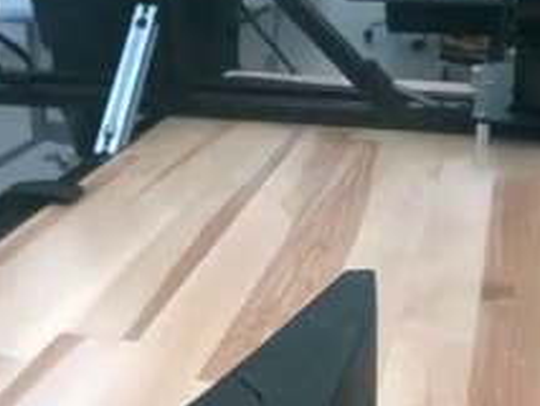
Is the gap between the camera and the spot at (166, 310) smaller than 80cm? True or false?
True
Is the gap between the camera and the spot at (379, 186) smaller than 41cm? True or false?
False
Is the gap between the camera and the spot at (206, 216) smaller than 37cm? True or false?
False
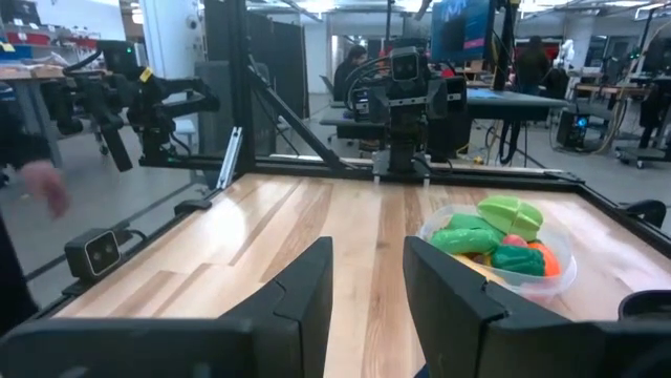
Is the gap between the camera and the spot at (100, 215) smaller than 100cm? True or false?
False
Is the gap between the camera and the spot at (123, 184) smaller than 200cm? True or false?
False
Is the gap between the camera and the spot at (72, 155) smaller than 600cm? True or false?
True
